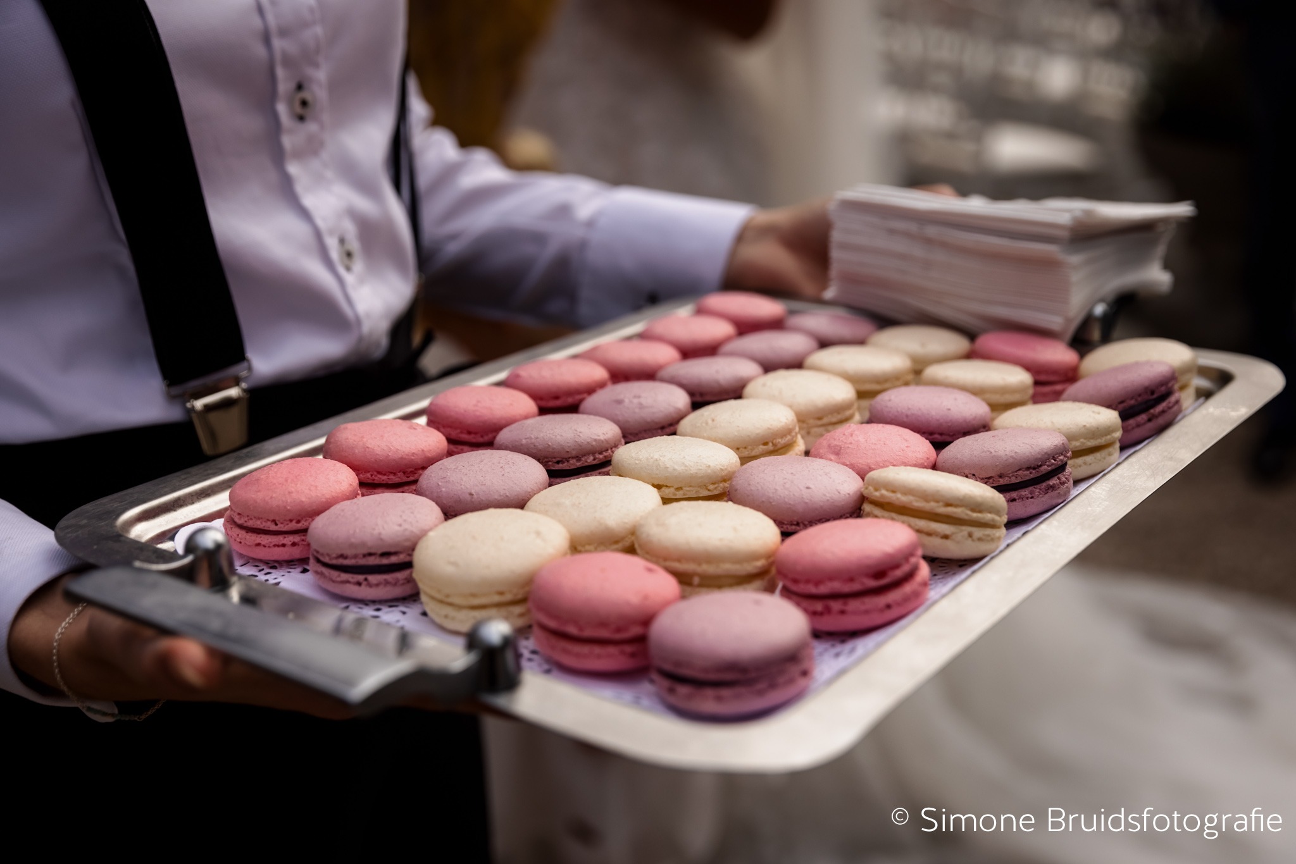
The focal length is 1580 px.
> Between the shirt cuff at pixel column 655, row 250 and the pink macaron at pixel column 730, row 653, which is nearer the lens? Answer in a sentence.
Of the shirt cuff at pixel column 655, row 250 and the pink macaron at pixel column 730, row 653, the one nearer the lens is the pink macaron.
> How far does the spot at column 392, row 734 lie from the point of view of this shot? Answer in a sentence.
From the look of it, the spot at column 392, row 734 is 70.4 centimeters from the camera.
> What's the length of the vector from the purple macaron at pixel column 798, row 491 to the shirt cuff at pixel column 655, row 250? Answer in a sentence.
The real-world distance between the purple macaron at pixel column 798, row 491 and the shirt cuff at pixel column 655, row 250 is approximately 27.7 centimeters.
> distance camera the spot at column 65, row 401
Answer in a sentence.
From the look of it, the spot at column 65, row 401 is 56.7 centimeters from the camera.
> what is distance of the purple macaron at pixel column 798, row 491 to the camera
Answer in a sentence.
The estimated depth of the purple macaron at pixel column 798, row 491 from the camera is 54.0 centimeters.
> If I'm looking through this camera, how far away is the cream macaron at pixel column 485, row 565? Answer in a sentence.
Looking through the camera, the cream macaron at pixel column 485, row 565 is about 49.9 centimeters away.
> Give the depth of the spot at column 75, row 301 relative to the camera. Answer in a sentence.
The spot at column 75, row 301 is at a depth of 57.4 centimeters.
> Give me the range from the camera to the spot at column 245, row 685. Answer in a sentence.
The camera depth at the spot at column 245, row 685 is 45.6 centimeters.
